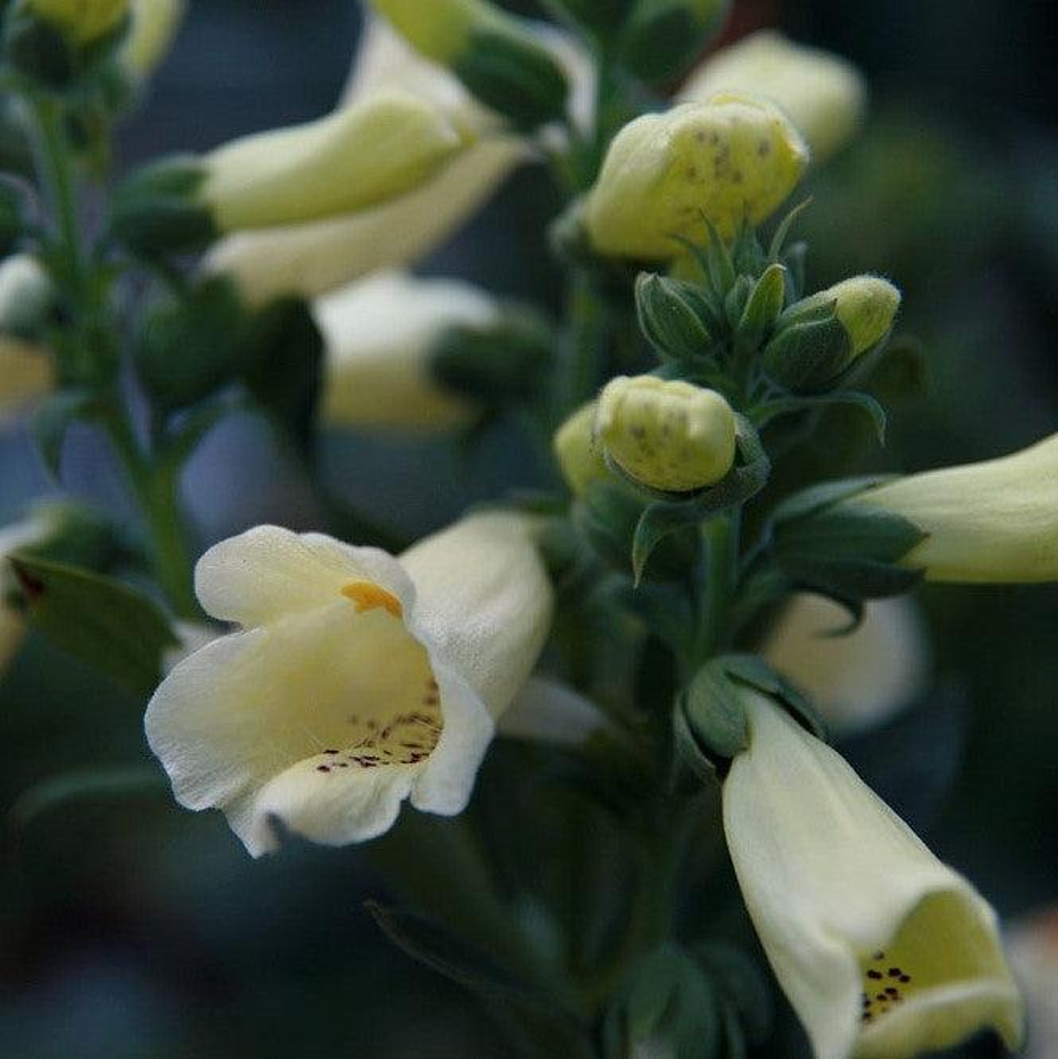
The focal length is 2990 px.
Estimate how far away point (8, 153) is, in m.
0.371
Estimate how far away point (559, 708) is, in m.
0.339
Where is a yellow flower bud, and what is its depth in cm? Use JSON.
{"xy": [331, 164], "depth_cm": 36.2}
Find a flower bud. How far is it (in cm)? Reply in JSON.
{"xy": [692, 175], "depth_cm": 32.2}
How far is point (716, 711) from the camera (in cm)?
31.2
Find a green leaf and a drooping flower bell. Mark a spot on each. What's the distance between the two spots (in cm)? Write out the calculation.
Green leaf: at (96, 620), depth ~ 34.0 cm
Drooping flower bell: at (350, 678), depth ~ 32.3 cm
Offset in the image plane ~ 3.0 cm
Depth offset = 34.0 - 32.3 = 1.7 cm
Distance = sqrt(offset in the image plane**2 + depth offset**2) = sqrt(3.0**2 + 1.7**2) = 3.4 cm
